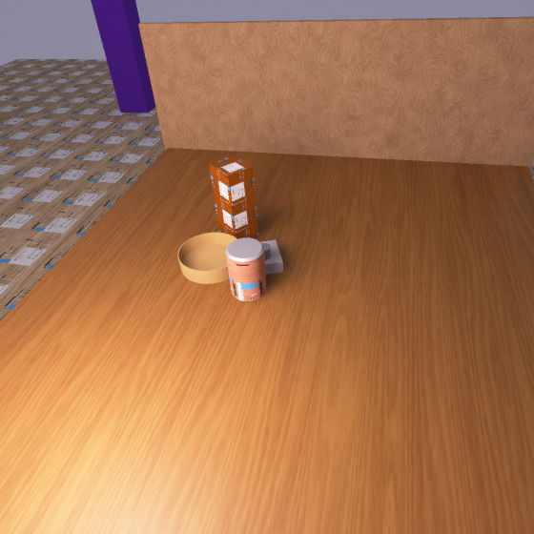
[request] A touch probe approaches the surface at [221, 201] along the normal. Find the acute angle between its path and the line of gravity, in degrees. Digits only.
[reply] 90
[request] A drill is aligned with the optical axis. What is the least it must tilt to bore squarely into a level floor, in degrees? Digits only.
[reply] 51
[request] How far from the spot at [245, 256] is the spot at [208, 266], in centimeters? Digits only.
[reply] 17.9
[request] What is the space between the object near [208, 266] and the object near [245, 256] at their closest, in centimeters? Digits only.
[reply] 2.1
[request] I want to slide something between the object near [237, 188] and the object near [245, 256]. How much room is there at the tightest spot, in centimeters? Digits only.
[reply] 11.6
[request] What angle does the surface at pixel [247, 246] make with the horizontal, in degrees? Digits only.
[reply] 0
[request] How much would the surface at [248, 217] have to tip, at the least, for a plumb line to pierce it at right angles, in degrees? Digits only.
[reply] 90
